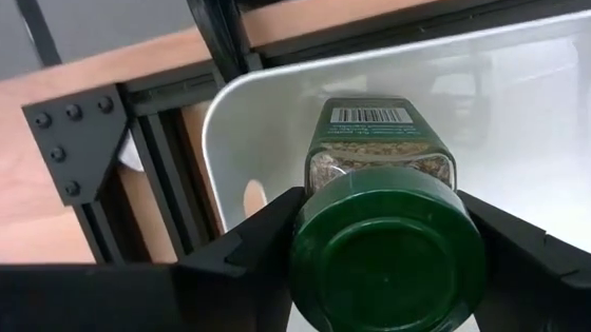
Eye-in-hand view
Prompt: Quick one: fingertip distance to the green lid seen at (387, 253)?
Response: around 39 mm

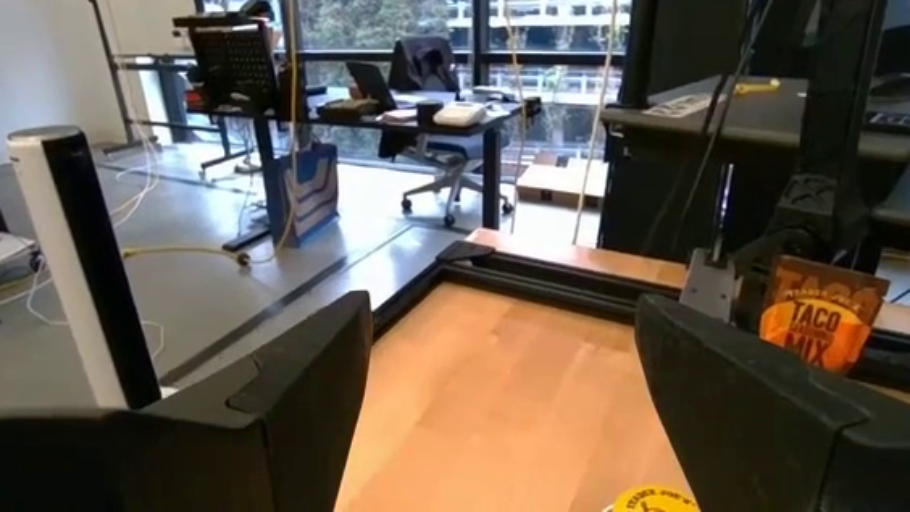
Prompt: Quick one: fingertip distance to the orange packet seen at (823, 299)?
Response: around 448 mm

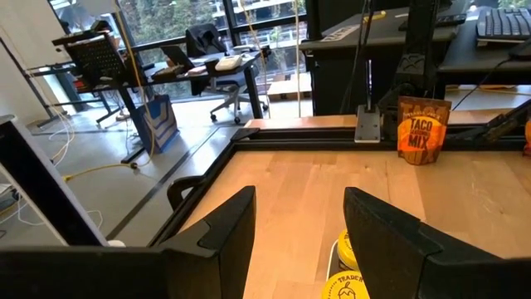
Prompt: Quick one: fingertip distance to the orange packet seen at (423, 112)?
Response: around 424 mm

